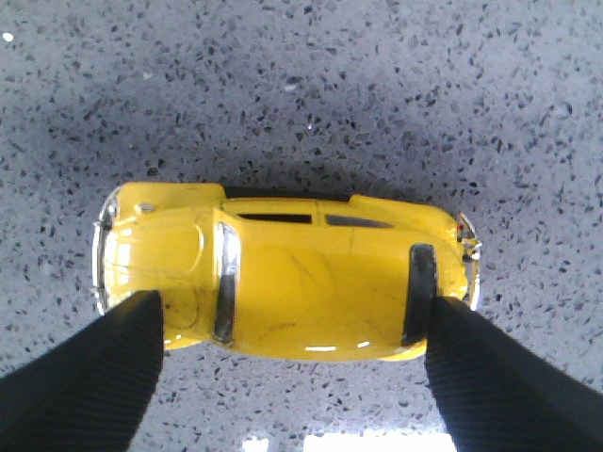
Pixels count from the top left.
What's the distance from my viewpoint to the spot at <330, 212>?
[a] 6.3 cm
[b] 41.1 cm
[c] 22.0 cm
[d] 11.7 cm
d
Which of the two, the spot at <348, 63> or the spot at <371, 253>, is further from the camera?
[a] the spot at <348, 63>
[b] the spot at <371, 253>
a
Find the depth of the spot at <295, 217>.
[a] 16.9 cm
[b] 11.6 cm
b
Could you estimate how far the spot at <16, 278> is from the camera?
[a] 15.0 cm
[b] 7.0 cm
a
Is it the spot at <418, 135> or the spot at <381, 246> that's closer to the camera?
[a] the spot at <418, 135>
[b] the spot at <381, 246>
b
